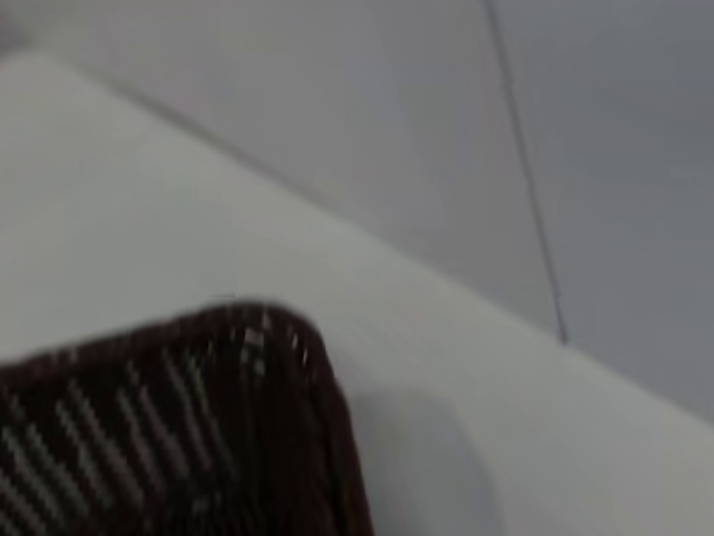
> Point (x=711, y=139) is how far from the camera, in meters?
roughly 0.307 m
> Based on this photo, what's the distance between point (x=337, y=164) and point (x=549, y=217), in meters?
roughly 0.157 m
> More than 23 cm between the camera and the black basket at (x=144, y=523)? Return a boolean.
true
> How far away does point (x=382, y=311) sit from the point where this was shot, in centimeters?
roughly 51.9 cm
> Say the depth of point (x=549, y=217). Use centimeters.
roughly 40.8 cm
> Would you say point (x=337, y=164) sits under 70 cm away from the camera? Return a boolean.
true
